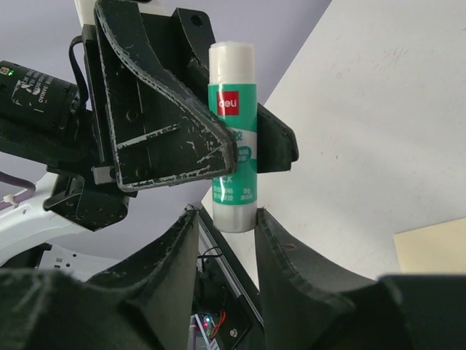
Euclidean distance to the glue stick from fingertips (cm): 6.1
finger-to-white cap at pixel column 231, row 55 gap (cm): 7.2
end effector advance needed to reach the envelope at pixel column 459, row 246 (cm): 8.7
